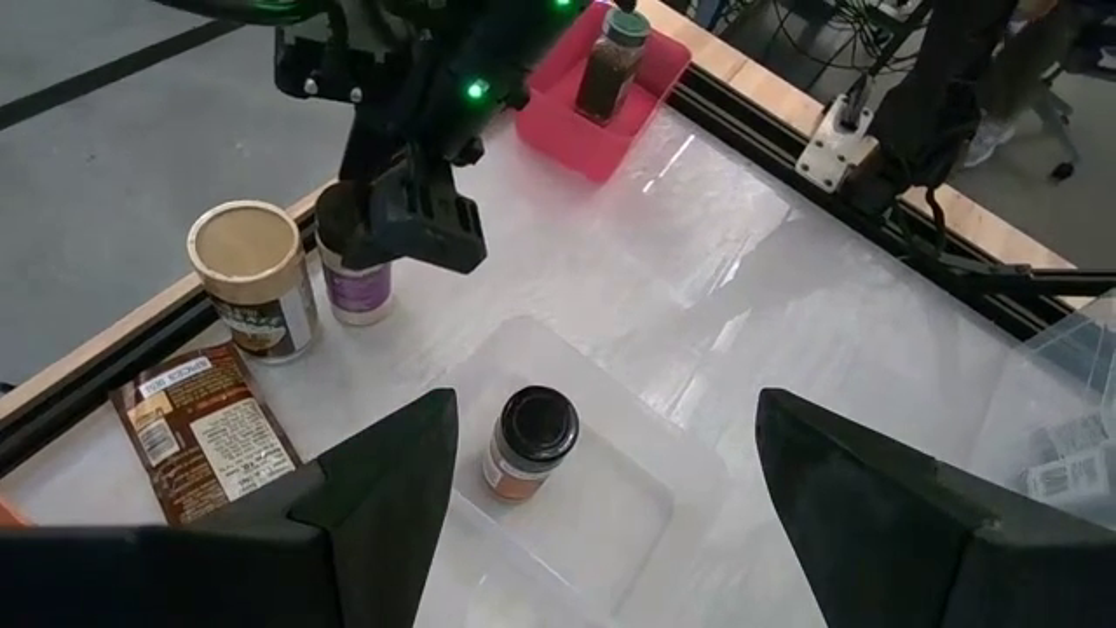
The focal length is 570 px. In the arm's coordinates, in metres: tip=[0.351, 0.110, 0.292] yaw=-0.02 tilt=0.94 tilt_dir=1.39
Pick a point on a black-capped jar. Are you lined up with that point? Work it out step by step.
Black-capped jar: at (529, 442)
Where the gripper would land if it went straight down: (477, 601)
Offset right in the image ≈ 0.013 m
Offset up in the image ≈ 0.066 m
Image right, in the arm's axes = (cos(yaw), sin(yaw)) = (cos(-0.02), sin(-0.02)) = (1.000, -0.020)
Image up, in the arm's axes = (-sin(yaw), cos(yaw)) = (0.020, 1.000)
Move = offset right * image right + offset up * image up = 0.013 * (1.000, -0.020) + 0.066 * (0.020, 1.000) = (0.014, 0.066) m
New position = tip + move = (0.351, 0.110) + (0.014, 0.066) = (0.365, 0.176) m
Distance to move = sqrt(0.014^2 + 0.066^2) = 0.067 m
Lined up (within 0.02 m)? 0.067 >= 0.02, so no
